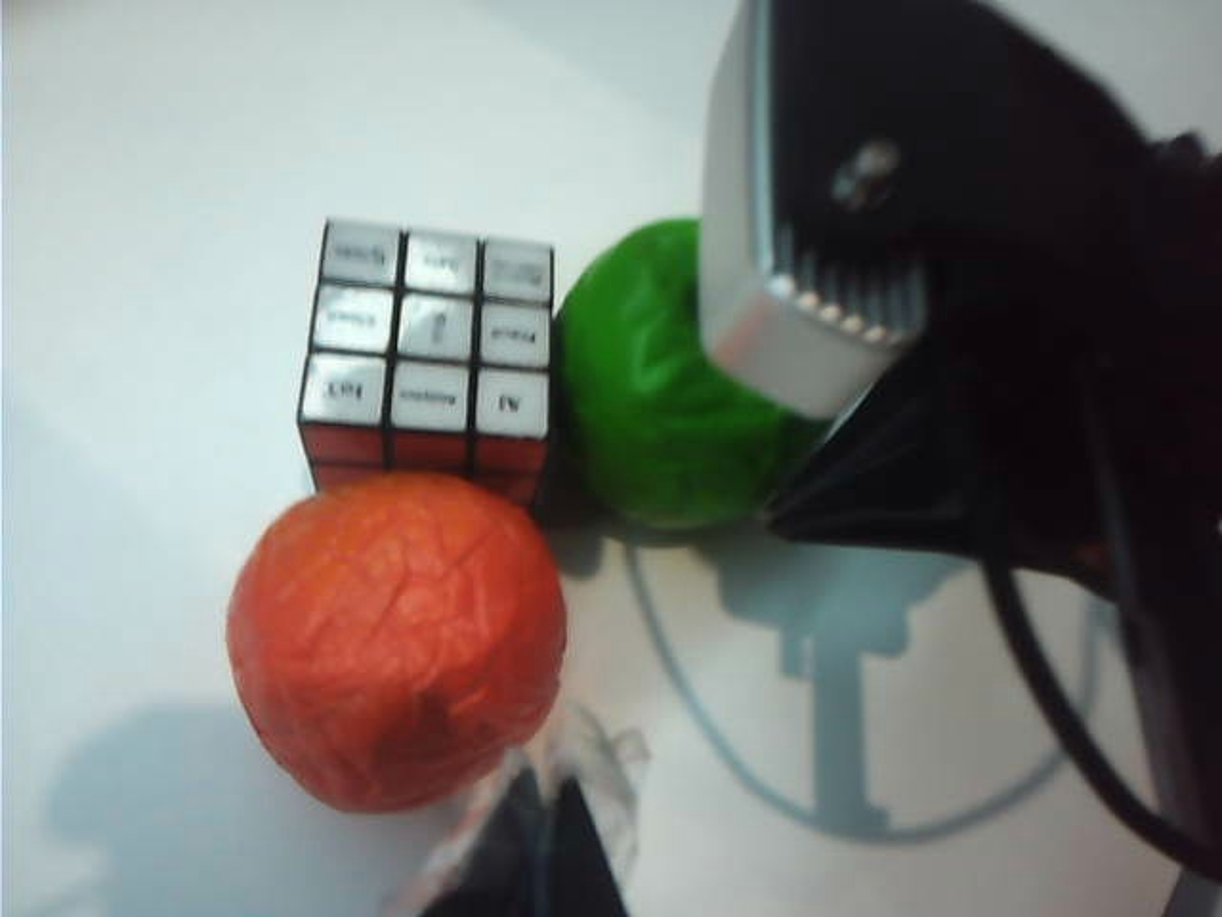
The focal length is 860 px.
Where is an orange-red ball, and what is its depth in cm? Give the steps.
Position in the image: (396, 606)
Edges: (237, 688), (560, 593)
Size in the image = sqrt((560 - 237)**2 + (688 - 593)**2) = 337 px
True size ~ 6.8 cm
Distance from the camera = focal length * true size / size in the image = 860 * 6.8 / 337 = 17.4 cm
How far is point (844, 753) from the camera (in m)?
0.246
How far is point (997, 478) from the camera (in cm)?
16.4
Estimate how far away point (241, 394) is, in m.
0.250
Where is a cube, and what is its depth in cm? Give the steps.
Position in the image: (426, 377)
Edges: (308, 352), (550, 372)
Size in the image = sqrt((550 - 308)**2 + (372 - 352)**2) = 243 px
True size ~ 5.5 cm
Distance from the camera = focal length * true size / size in the image = 860 * 5.5 / 243 = 19.5 cm
